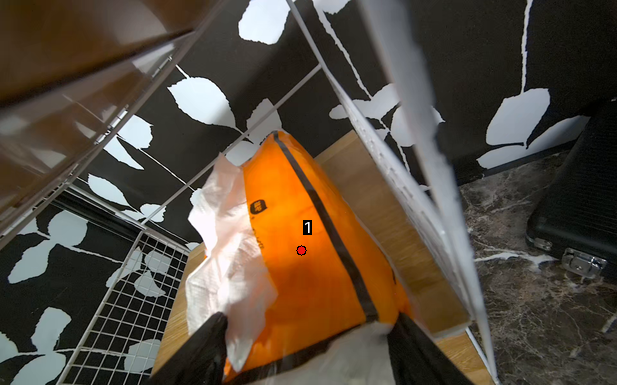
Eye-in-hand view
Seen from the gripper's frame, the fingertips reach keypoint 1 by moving 0.3 cm left, 2.0 cm up and 2.0 cm forward.
